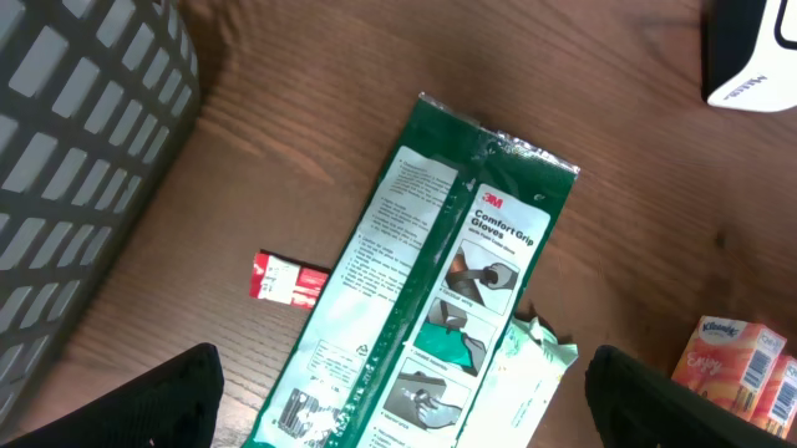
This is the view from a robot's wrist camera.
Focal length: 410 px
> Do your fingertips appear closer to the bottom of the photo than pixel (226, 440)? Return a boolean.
False.
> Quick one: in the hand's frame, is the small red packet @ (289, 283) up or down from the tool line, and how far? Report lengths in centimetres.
Down: 10.1 cm.
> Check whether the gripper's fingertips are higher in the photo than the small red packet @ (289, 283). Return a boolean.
False.
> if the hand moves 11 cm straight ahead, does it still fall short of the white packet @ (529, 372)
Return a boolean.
True
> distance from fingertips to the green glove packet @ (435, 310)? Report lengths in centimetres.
20.0 cm.
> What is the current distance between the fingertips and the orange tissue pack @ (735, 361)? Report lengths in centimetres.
32.6 cm.
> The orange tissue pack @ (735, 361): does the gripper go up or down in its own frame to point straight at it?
Down.
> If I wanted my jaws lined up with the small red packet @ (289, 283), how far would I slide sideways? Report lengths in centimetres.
Left: 8.4 cm.
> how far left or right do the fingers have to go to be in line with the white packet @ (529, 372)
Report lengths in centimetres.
Right: 9.4 cm.
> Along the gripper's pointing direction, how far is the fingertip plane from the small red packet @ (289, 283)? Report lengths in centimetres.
18.2 cm.
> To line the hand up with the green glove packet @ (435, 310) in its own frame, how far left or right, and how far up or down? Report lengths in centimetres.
Right: 2.5 cm, then down: 11.1 cm.
